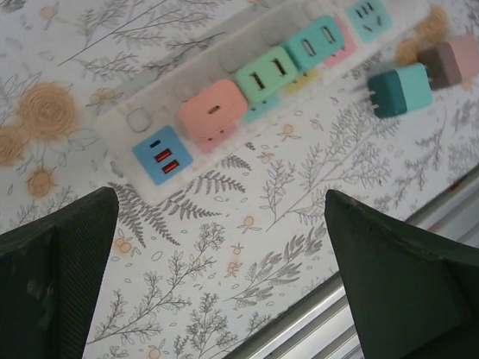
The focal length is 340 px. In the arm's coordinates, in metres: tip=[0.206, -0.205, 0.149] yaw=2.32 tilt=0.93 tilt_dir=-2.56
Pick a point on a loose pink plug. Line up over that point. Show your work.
Loose pink plug: at (455, 59)
Where the gripper would land: (190, 183)
Error right in the image ≈ 0.245 m
Error up in the image ≈ 0.111 m
Image right, in the arm's axes = (cos(yaw), sin(yaw)) = (cos(2.32), sin(2.32)) = (-0.681, 0.732)
Image up, in the arm's axes = (-sin(yaw), cos(yaw)) = (-0.732, -0.681)
Move = error right × image right + error up × image up = 0.245 × (-0.681, 0.732) + 0.111 × (-0.732, -0.681) = (-0.248, 0.104) m
Goal = tip + move = (0.206, -0.205) + (-0.248, 0.104) = (-0.042, -0.101) m
Length of the move = √((-0.248)² + 0.104²) = 0.269 m
Lined up before moving (within 0.02 m)? 0.269 ≥ 0.02, so no
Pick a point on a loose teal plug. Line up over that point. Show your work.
Loose teal plug: at (401, 89)
Where the gripper would land: (190, 183)
Error right in the image ≈ 0.187 m
Error up in the image ≈ 0.081 m
Image right, in the arm's axes = (cos(yaw), sin(yaw)) = (cos(2.32), sin(2.32)) = (-0.681, 0.732)
Image up, in the arm's axes = (-sin(yaw), cos(yaw)) = (-0.732, -0.681)
Move = error right × image right + error up × image up = 0.187 × (-0.681, 0.732) + 0.081 × (-0.732, -0.681) = (-0.187, 0.082) m
Goal = tip + move = (0.206, -0.205) + (-0.187, 0.082) = (0.019, -0.123) m
Length of the move = √((-0.187)² + 0.082²) = 0.204 m
Lined up before moving (within 0.02 m)? 0.204 ≥ 0.02, so no
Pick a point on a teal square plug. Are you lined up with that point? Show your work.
Teal square plug: at (317, 42)
Where the gripper would land: (190, 183)
Error right in the image ≈ 0.080 m
Error up in the image ≈ 0.096 m
Image right, in the arm's axes = (cos(yaw), sin(yaw)) = (cos(2.32), sin(2.32)) = (-0.681, 0.732)
Image up, in the arm's axes = (-sin(yaw), cos(yaw)) = (-0.732, -0.681)
Move = error right × image right + error up × image up = 0.080 × (-0.681, 0.732) + 0.096 × (-0.732, -0.681) = (-0.125, -0.007) m
Goal = tip + move = (0.206, -0.205) + (-0.125, -0.007) = (0.081, -0.212) m
Length of the move = √((-0.125)² + (-0.007)²) = 0.125 m
Lined up (within 0.02 m)? 0.125 ≥ 0.02, so no
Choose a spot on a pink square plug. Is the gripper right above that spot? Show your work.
Pink square plug: at (212, 108)
Where the gripper would land: (190, 183)
Error right in the image ≈ 0.010 m
Error up in the image ≈ 0.050 m
Image right, in the arm's axes = (cos(yaw), sin(yaw)) = (cos(2.32), sin(2.32)) = (-0.681, 0.732)
Image up, in the arm's axes = (-sin(yaw), cos(yaw)) = (-0.732, -0.681)
Move = error right × image right + error up × image up = 0.010 × (-0.681, 0.732) + 0.050 × (-0.732, -0.681) = (-0.043, -0.027) m
Goal = tip + move = (0.206, -0.205) + (-0.043, -0.027) = (0.163, -0.232) m
Length of the move = √((-0.043)² + (-0.027)²) = 0.051 m
Lined up (within 0.02 m)? 0.051 ≥ 0.02, so no
